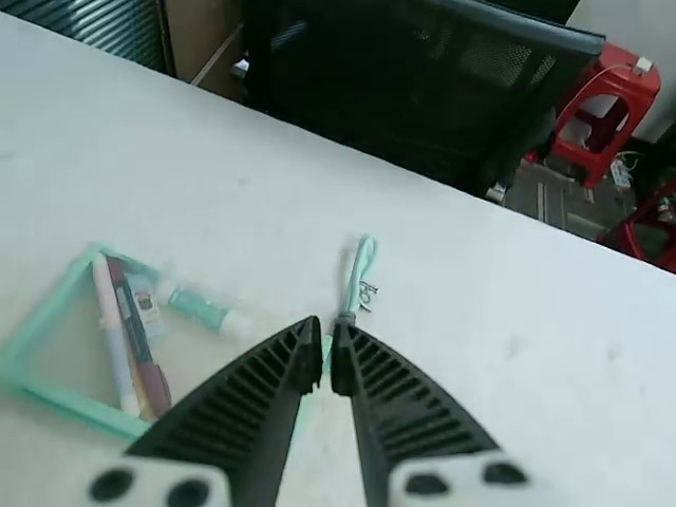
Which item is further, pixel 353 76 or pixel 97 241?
pixel 353 76

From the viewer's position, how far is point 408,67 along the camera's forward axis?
0.618 meters

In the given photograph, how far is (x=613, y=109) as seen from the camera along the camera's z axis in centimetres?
167.9

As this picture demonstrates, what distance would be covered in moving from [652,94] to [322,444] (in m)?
1.684

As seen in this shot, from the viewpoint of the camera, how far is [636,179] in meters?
1.884

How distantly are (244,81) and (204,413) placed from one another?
773mm

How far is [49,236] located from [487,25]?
472 mm

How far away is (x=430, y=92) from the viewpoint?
0.643m

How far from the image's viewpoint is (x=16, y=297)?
37.1cm

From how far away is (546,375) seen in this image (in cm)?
44.5

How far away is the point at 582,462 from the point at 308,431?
23.3 centimetres

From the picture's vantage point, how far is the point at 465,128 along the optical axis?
68.4 centimetres

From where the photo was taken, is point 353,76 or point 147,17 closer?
point 353,76

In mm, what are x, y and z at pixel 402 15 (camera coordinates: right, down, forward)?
(61, -272, 545)

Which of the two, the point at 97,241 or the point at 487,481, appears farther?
the point at 97,241

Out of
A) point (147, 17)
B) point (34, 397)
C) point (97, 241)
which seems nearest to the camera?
point (34, 397)

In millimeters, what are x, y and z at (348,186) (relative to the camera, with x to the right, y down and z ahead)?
(-1, -76, 537)

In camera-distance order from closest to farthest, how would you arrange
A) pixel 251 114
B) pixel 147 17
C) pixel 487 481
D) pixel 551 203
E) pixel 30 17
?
pixel 487 481
pixel 251 114
pixel 30 17
pixel 147 17
pixel 551 203

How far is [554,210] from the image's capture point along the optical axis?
1.726 m

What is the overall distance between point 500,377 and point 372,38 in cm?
42.8

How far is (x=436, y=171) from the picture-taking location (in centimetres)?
77.3

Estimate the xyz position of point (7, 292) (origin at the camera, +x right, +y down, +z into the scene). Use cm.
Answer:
(-26.6, 3.0, 37.1)

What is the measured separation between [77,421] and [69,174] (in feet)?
0.795
